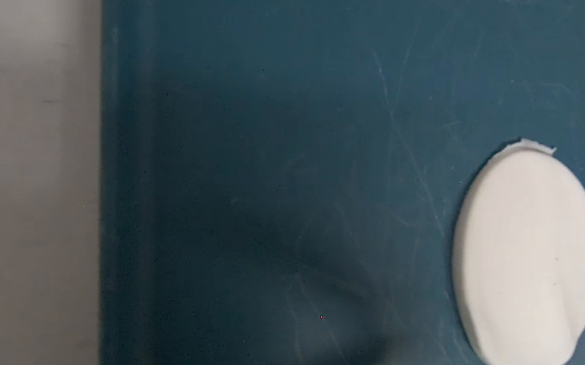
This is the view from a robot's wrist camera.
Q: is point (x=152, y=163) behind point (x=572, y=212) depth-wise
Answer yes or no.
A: No
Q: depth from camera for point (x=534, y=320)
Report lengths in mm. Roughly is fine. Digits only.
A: 129
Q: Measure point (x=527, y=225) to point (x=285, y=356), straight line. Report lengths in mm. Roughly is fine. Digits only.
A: 81
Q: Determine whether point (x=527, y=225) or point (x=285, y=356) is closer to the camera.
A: point (x=285, y=356)
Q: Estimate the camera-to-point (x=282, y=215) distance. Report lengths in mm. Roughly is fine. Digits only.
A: 106
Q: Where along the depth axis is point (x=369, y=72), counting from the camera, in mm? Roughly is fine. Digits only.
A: 114
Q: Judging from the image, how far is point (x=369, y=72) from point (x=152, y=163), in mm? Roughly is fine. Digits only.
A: 57
